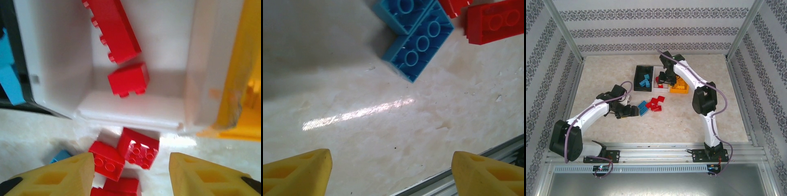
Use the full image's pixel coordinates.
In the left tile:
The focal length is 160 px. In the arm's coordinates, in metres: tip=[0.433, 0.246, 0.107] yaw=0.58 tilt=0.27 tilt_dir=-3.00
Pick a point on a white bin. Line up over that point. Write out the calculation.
White bin: at (130, 112)
Going straight down, the gripper lands at: (145, 121)
Error right in the image ≈ -0.014 m
Error up in the image ≈ 0.007 m
Image right, in the arm's axes = (cos(yaw), sin(yaw)) = (cos(0.58), sin(0.58)) = (0.836, 0.548)
Image up, in the arm's axes = (-sin(yaw), cos(yaw)) = (-0.548, 0.836)
Move = error right × image right + error up × image up = -0.014 × (0.836, 0.548) + 0.007 × (-0.548, 0.836) = (-0.016, -0.002) m
Goal = tip + move = (0.433, 0.246) + (-0.016, -0.002) = (0.417, 0.244) m
Distance to move = √((-0.016)² + (-0.002)²) = 0.016 m
Already lined up (within 0.02 m)? 0.016 < 0.02, so yes
